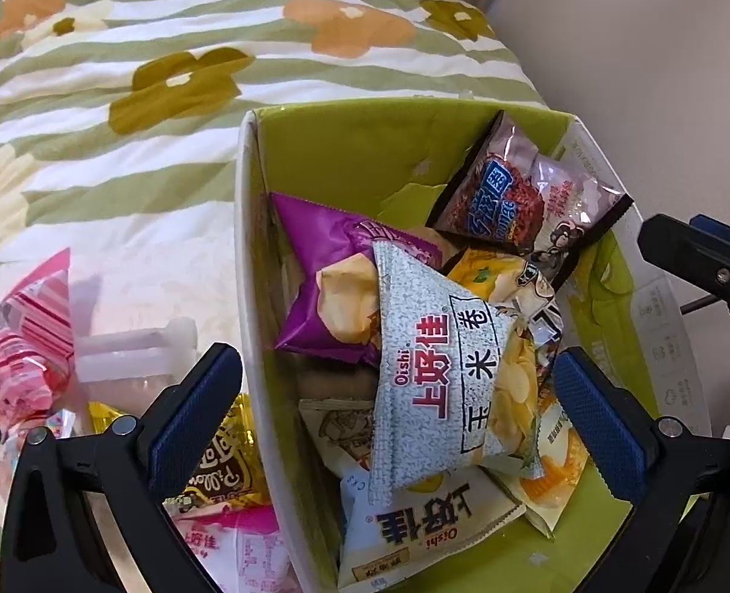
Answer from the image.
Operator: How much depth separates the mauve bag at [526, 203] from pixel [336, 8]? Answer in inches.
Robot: 15.7 in
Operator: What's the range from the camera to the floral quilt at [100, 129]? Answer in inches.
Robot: 18.7 in
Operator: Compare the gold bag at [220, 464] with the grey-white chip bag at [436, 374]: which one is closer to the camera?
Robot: The grey-white chip bag
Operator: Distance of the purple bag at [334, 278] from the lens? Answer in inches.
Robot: 7.2 in
